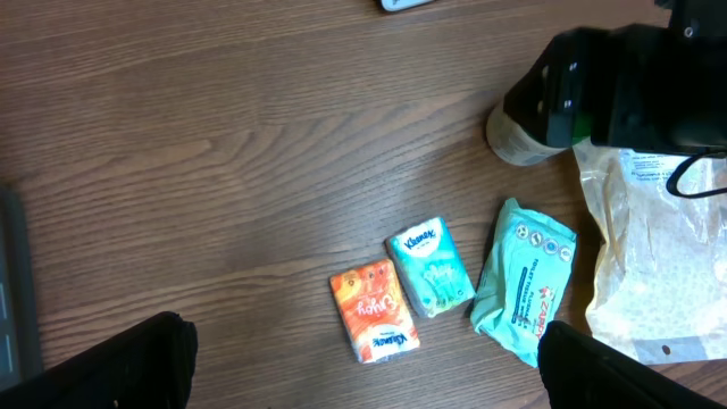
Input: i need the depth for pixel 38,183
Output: approximately 31.1 cm
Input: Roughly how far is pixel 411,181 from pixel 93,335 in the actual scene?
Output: approximately 29.7 cm
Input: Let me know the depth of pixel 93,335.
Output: approximately 29.7 cm
